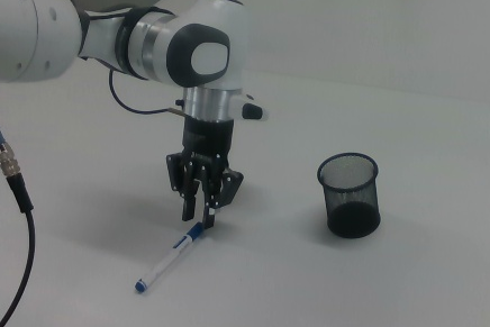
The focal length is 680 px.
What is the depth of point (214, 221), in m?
1.07
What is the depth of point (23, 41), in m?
0.69
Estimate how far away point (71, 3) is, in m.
0.76
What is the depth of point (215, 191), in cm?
106.7
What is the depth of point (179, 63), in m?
0.90
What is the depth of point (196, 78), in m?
0.93
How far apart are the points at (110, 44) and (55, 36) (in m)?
0.23
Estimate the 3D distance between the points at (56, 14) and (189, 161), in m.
0.39
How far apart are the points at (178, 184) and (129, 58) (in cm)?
24.1
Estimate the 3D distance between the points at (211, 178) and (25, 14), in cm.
42.9
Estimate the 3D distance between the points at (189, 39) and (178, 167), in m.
0.27
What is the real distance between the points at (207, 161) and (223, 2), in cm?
24.4
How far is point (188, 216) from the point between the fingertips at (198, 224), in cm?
2.1
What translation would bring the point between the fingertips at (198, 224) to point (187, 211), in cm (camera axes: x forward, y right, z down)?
-0.2, -1.8, -2.0
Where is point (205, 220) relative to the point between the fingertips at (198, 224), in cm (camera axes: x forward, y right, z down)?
-2.3, 1.4, -0.9
